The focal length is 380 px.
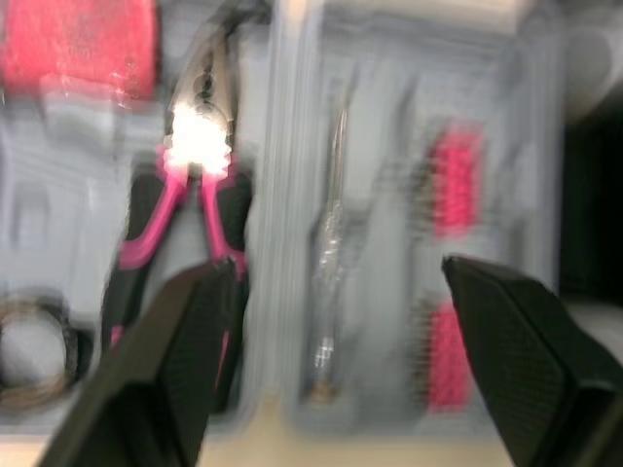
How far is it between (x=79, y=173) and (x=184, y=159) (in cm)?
4.2

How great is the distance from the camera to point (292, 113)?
0.504ft

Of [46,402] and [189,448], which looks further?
[46,402]

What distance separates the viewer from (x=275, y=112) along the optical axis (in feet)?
0.503

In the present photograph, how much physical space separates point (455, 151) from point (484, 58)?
4.3 centimetres

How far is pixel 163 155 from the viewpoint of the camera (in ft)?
0.488

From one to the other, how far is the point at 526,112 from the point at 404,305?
97 millimetres

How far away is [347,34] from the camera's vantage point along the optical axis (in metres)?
0.156

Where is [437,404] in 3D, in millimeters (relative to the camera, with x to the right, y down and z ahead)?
(52, 70, 156)

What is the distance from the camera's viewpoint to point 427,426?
0.507ft

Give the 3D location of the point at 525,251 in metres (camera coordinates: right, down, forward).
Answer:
(0.090, 0.008, 0.161)

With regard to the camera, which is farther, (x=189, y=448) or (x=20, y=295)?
(x=20, y=295)

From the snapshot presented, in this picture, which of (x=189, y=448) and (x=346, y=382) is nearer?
(x=189, y=448)

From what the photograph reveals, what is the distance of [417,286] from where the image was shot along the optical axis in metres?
0.158

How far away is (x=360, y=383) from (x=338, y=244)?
0.186 ft

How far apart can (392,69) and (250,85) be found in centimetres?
5.9

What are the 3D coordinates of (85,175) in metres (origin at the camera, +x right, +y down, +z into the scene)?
(-0.088, -0.023, 0.149)

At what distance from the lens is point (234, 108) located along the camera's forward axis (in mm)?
151

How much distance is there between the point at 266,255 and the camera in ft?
0.494

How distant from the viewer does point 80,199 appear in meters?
0.149

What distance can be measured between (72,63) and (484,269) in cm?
16.0
